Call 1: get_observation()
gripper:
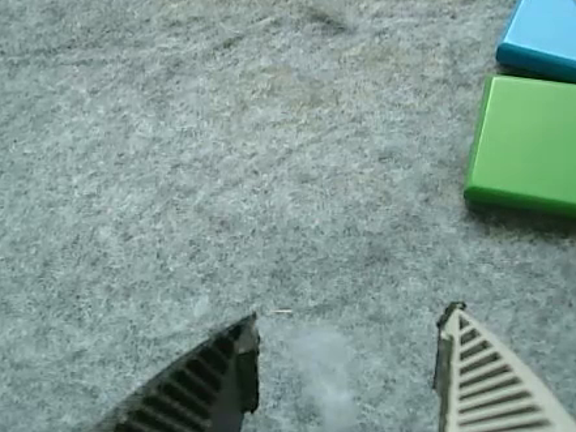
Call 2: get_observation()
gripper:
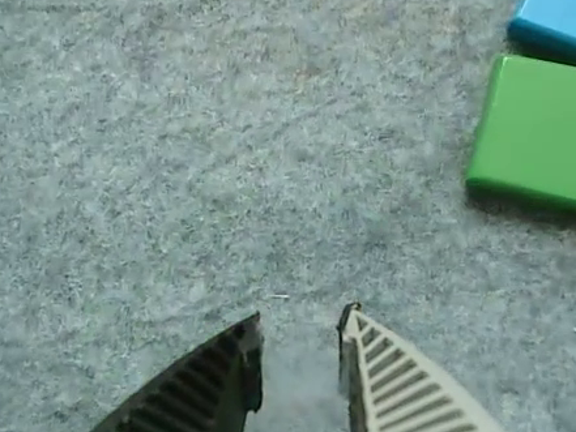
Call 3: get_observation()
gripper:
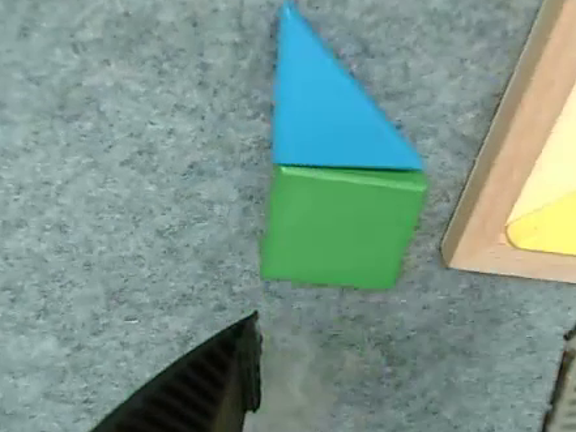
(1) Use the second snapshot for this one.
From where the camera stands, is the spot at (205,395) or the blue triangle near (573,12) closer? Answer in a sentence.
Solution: Looking at the spot at (205,395) and the blue triangle near (573,12), what sits nearer the lens is the spot at (205,395).
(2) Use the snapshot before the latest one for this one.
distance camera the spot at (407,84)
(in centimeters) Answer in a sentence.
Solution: The camera is separated from the spot at (407,84) by 16.8cm.
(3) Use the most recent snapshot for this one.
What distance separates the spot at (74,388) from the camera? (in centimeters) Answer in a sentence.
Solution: Relative to the camera, the spot at (74,388) sits at a depth of 18.7cm.
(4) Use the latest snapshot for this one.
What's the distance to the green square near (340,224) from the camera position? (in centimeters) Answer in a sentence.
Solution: In camera coordinates, the green square near (340,224) has a depth of 14.0cm.
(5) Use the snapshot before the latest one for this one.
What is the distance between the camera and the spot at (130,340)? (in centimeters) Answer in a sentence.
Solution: The scene depth at the spot at (130,340) is 16.9cm.
